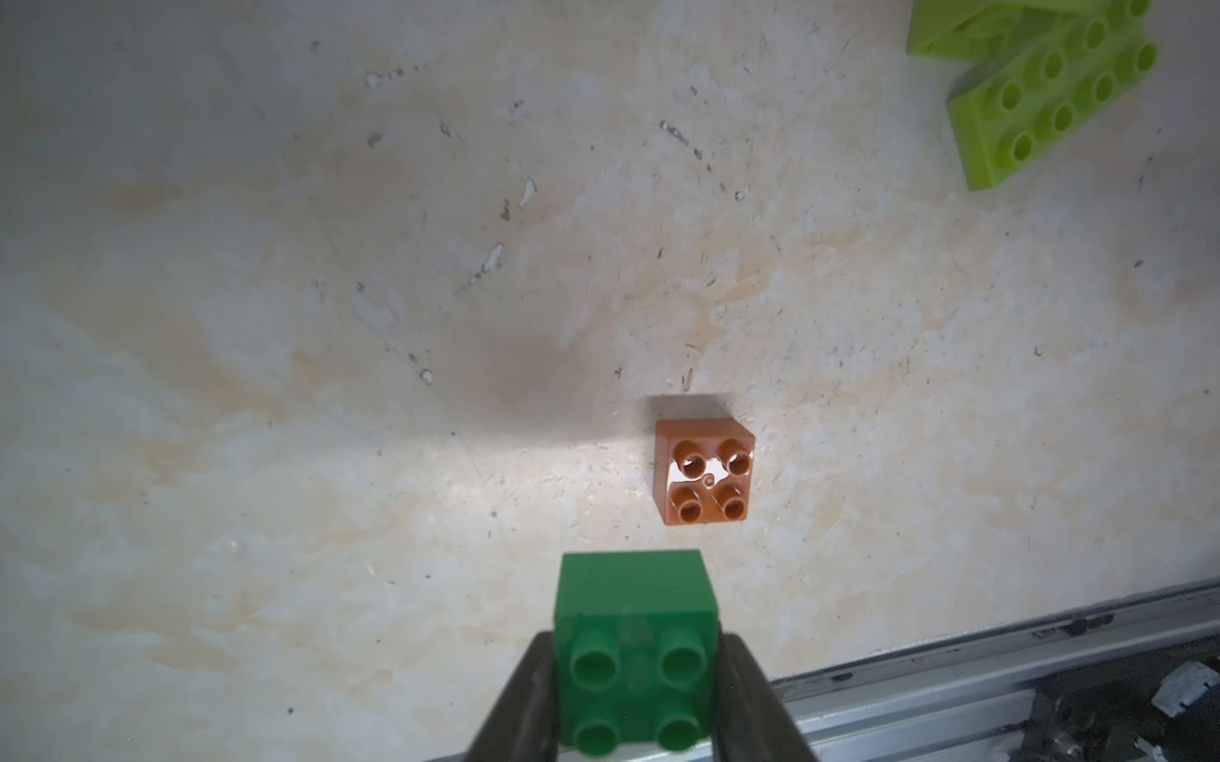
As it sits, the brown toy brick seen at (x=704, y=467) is 2.2 centimeters tall.
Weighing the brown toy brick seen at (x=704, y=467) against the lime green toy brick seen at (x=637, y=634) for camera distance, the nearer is the lime green toy brick.
